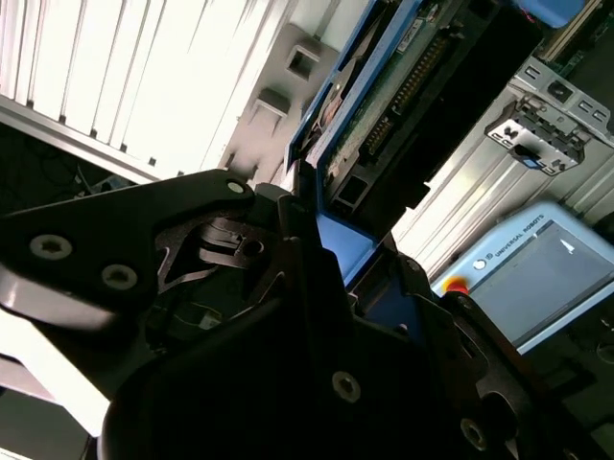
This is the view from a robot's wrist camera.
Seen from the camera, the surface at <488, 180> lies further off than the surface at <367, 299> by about 37.4 cm.
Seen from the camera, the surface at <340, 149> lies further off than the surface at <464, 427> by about 7.8 cm.
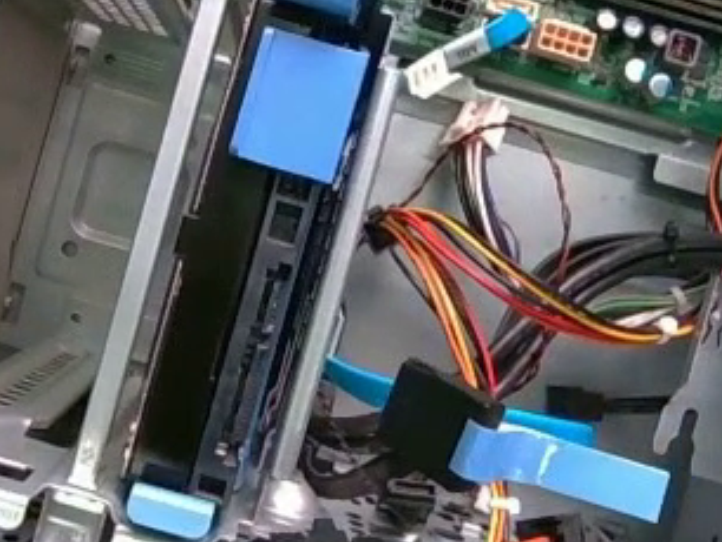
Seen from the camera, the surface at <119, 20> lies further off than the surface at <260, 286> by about 11.3 cm.
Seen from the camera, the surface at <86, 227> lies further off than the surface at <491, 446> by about 19.5 cm.
